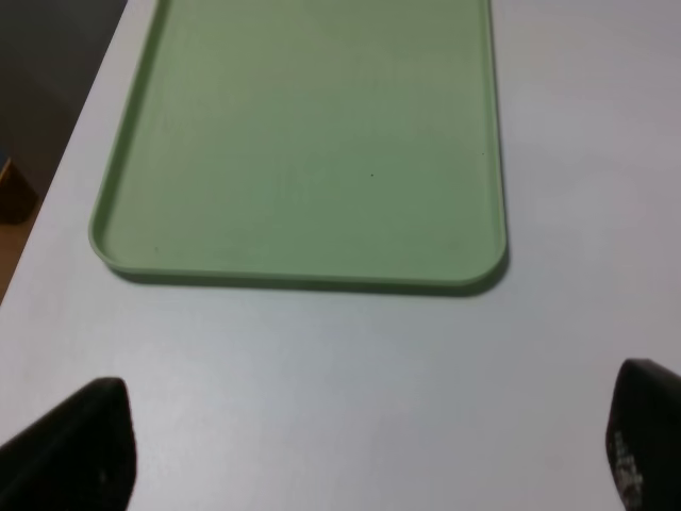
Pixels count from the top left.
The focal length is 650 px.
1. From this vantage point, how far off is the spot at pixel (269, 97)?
approximately 47.0 centimeters
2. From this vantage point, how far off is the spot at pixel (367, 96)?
approximately 47.0 centimeters
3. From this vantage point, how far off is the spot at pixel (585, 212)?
approximately 41.7 centimeters
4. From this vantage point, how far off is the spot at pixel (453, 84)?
approximately 47.4 centimeters
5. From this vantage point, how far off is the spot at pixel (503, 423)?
approximately 34.6 centimeters
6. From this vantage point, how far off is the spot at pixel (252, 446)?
approximately 34.1 centimeters
